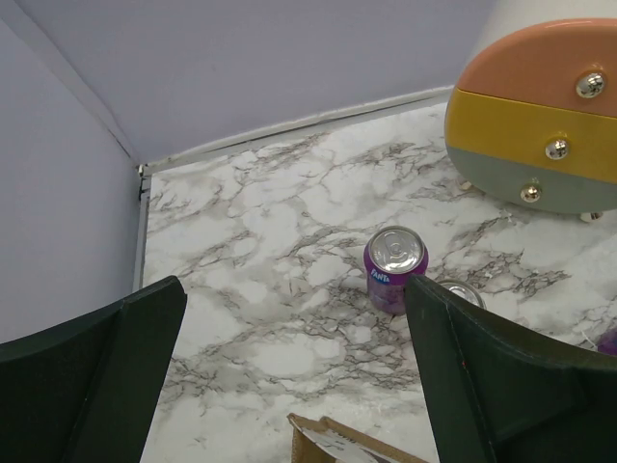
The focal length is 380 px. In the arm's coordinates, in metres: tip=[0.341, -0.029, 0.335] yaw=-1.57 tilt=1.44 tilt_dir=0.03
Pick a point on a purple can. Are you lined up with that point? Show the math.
Purple can: pixel (395, 253)
Where the gripper would land if it went straight down: (353, 406)
Offset right in the image ~ 0.057 m
Offset up in the image ~ 0.121 m
Image right, in the arm's axes = (cos(yaw), sin(yaw)) = (cos(-1.57), sin(-1.57)) = (0.001, -1.000)
Image up, in the arm's axes = (-sin(yaw), cos(yaw)) = (1.000, 0.001)
Move = offset right * image right + offset up * image up = 0.057 * (0.001, -1.000) + 0.121 * (1.000, 0.001) = (0.121, -0.057) m
New position = tip + move = (0.341, -0.029) + (0.121, -0.057) = (0.462, -0.086) m
Length of the move = sqrt(0.121**2 + (-0.057)**2) = 0.134 m
Lined up (within 0.02 m)? 0.134 >= 0.02, so no
